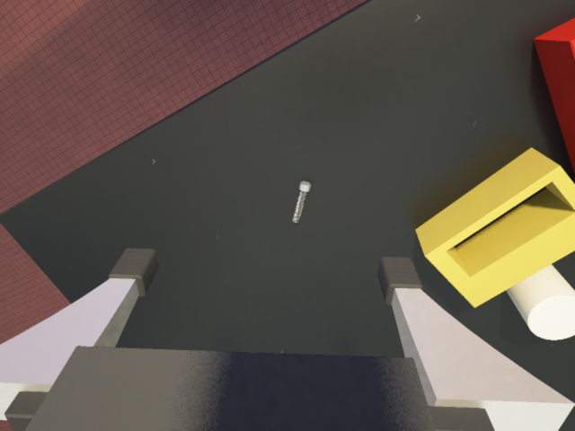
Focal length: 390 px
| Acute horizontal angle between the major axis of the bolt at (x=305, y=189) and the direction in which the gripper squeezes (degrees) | 78° |
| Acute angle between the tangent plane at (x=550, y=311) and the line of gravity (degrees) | 90° |
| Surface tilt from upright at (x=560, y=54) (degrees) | 0° |
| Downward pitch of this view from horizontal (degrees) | 63° |
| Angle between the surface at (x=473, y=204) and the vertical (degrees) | 0° |
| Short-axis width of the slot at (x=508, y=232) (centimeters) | 3.0cm |
